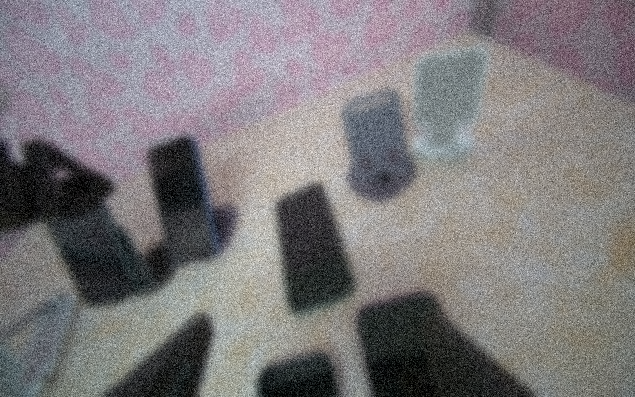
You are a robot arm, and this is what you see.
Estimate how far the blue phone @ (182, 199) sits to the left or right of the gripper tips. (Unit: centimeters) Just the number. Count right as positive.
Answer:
-16.6
